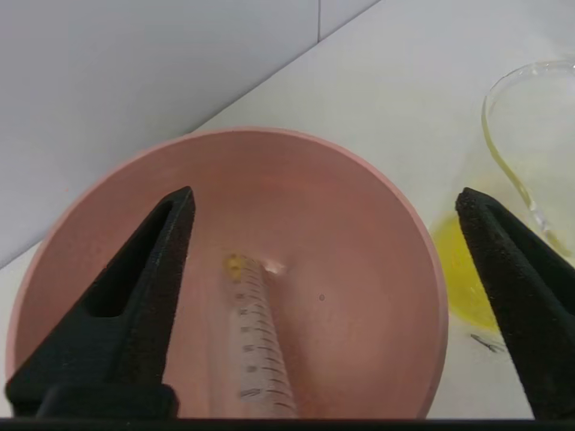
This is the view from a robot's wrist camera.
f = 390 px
the spot at (x=22, y=200)/the pink bowl @ (x=346, y=239) closer to camera - the pink bowl @ (x=346, y=239)
nearest pick (the spot at (x=70, y=229), the spot at (x=455, y=157)) - the spot at (x=70, y=229)
the spot at (x=268, y=293) depth - 20.8 centimeters
distance the spot at (x=362, y=58) to the pink bowl @ (x=346, y=239) - 20.5 centimeters
the spot at (x=409, y=29) camera depth - 34.7 centimeters
